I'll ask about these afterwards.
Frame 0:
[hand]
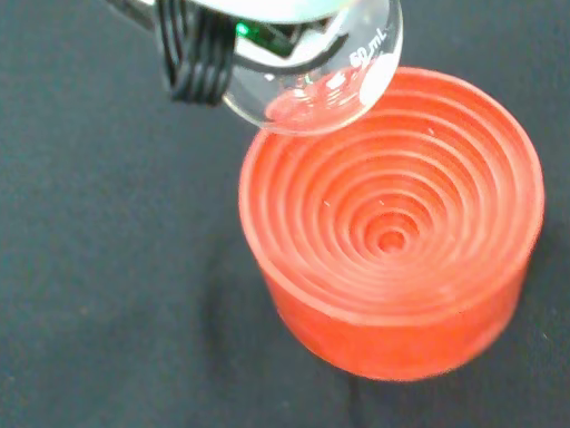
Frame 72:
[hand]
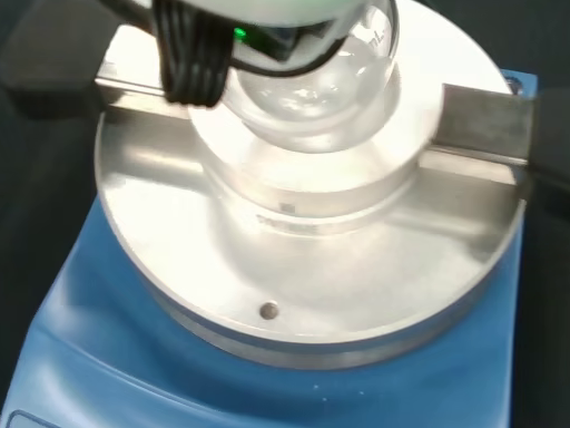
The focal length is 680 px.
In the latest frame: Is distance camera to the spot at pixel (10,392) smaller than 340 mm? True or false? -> True
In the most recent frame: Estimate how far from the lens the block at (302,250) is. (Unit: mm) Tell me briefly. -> Looks like 213 mm.
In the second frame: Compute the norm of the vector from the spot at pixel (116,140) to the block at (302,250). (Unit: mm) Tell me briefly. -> Around 73 mm, point to point.
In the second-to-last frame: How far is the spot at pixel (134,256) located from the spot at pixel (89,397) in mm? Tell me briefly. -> Estimated: 56 mm.
